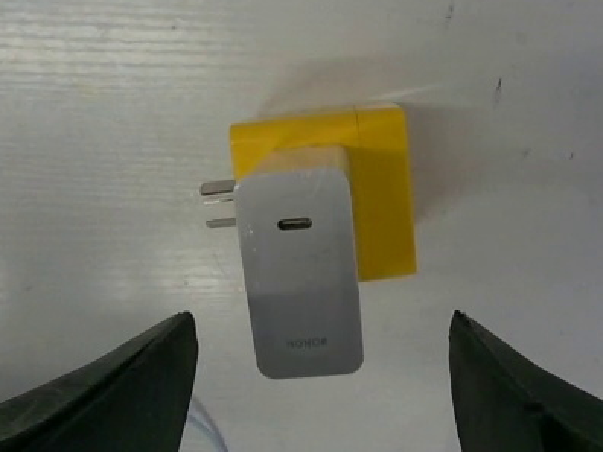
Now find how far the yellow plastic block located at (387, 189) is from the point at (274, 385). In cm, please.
13.0 cm
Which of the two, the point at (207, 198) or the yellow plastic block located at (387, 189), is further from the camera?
the point at (207, 198)
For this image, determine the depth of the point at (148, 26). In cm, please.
24.9 cm
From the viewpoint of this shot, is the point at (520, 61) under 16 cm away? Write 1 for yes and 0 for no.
0
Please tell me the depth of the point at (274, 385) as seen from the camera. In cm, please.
28.4 cm
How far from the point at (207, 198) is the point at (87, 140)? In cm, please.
5.6 cm
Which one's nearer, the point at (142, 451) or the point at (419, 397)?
the point at (142, 451)
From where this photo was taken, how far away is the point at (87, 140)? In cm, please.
26.2 cm
